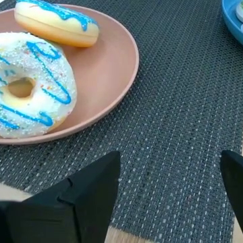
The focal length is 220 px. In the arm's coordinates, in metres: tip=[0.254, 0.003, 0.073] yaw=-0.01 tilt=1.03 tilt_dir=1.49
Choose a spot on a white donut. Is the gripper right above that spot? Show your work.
White donut: pixel (9, 85)
Where the gripper would land: (157, 206)
Gap right in the image ≈ -0.114 m
Gap up in the image ≈ 0.067 m
Image right, in the arm's axes = (cos(yaw), sin(yaw)) = (cos(-0.01), sin(-0.01)) = (1.000, -0.010)
Image up, in the arm's axes = (-sin(yaw), cos(yaw)) = (0.010, 1.000)
Move = gap right · image right + gap up · image up = -0.114 · (1.000, -0.010) + 0.067 · (0.010, 1.000) = (-0.113, 0.068) m
Goal = tip + move = (0.254, 0.003) + (-0.113, 0.068) = (0.141, 0.071) m
Distance to move = √((-0.113)² + 0.068²) = 0.132 m
Lined up (within 0.02 m)? 0.132 ≥ 0.02, so no
